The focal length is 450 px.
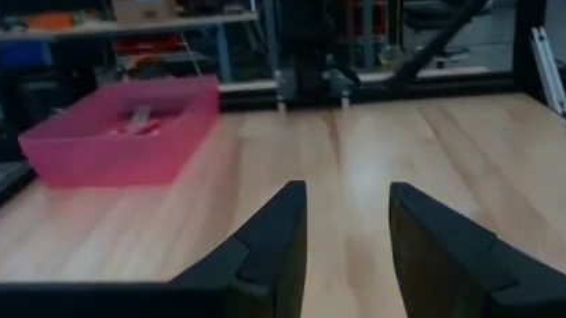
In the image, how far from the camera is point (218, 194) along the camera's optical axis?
51.3cm

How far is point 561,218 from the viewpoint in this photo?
39.8 cm

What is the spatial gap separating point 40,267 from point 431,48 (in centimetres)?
60.2

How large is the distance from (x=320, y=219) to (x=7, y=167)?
9.838 ft

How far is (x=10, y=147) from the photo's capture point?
114.07 inches

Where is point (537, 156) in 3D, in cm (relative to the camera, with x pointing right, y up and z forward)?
(30.5, 0.3, 51.0)

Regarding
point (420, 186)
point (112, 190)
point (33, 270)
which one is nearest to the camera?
point (33, 270)

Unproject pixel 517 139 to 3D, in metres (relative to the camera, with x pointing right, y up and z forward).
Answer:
(0.304, 0.025, 0.555)

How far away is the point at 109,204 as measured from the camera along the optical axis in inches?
20.48

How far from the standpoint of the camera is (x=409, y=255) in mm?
89

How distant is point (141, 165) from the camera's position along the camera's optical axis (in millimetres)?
540

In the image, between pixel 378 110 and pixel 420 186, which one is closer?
pixel 420 186

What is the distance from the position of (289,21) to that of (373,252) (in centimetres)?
42.2

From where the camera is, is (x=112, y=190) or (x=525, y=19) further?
(x=525, y=19)

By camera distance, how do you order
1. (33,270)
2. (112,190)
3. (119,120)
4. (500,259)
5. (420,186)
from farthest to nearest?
(119,120) → (112,190) → (420,186) → (33,270) → (500,259)

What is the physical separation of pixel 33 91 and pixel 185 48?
1.317 meters

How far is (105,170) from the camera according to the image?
54.6 centimetres

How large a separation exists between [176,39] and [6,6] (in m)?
1.978

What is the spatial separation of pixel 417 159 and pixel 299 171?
0.146 metres

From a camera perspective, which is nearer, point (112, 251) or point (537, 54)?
point (112, 251)

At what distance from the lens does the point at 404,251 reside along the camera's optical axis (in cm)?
9.2

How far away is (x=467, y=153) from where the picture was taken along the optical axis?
538mm

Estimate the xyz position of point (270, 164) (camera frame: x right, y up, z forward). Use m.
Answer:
(-0.014, -0.006, 0.570)
